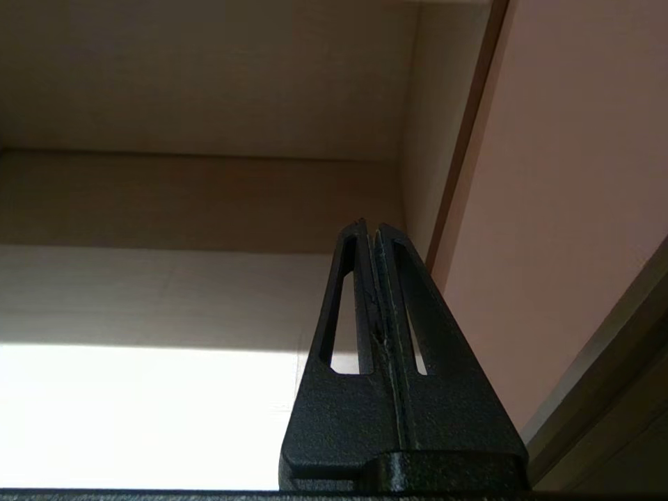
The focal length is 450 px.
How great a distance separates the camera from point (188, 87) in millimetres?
1176

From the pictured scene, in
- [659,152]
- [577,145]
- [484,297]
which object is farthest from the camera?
[484,297]

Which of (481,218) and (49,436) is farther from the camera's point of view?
(49,436)

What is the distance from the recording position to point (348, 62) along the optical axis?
1119mm

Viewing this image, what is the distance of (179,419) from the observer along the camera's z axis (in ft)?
2.593

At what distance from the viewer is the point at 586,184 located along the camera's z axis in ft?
1.162

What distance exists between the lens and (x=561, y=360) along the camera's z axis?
1.236 feet

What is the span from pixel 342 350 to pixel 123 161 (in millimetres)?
882

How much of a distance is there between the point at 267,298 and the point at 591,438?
0.715m

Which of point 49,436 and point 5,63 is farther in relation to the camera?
point 5,63

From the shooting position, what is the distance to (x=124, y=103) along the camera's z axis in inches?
47.75

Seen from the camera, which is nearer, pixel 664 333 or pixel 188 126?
pixel 664 333

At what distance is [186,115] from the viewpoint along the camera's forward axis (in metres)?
1.230

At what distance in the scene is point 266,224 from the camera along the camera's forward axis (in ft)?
3.693

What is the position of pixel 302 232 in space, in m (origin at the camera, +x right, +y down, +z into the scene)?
(-0.078, -0.046, 1.113)

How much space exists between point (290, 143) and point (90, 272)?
61.4 cm

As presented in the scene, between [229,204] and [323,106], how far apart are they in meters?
0.360

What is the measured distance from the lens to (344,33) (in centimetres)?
107.1

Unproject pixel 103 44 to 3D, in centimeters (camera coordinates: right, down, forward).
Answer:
(-56.7, -50.7, 110.5)

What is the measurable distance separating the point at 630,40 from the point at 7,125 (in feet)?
4.897

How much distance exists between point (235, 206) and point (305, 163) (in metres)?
0.254

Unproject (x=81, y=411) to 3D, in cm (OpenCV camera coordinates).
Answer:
(-44.6, 28.5, 79.4)

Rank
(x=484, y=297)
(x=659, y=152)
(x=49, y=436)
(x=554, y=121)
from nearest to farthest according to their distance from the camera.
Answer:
(x=659, y=152)
(x=554, y=121)
(x=484, y=297)
(x=49, y=436)
